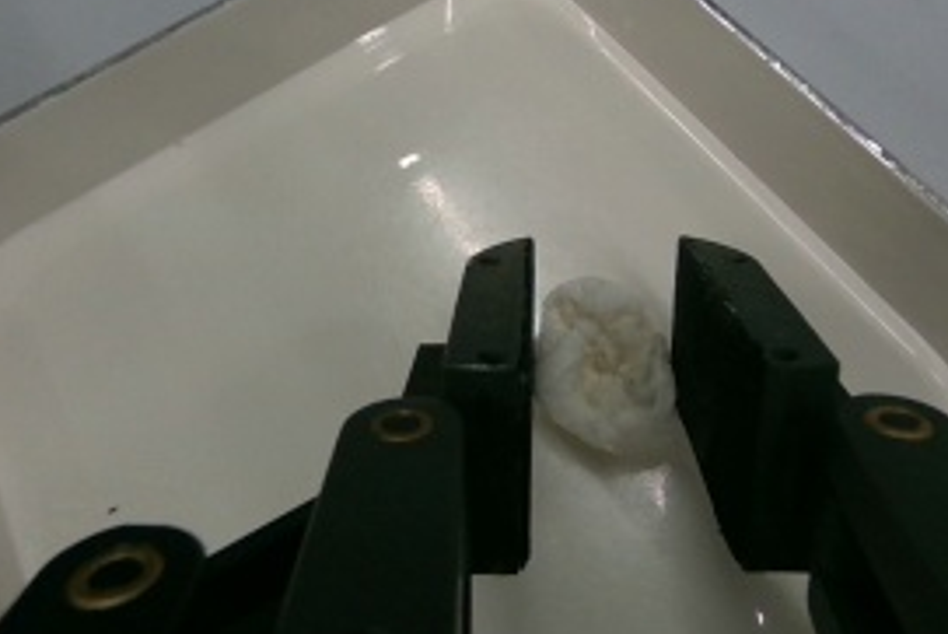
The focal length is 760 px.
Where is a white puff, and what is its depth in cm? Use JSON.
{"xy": [606, 387], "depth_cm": 9.1}
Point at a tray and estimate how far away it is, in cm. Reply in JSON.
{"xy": [141, 281], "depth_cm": 13.1}
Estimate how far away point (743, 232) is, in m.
0.125
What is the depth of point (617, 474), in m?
0.100
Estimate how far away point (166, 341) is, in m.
0.125
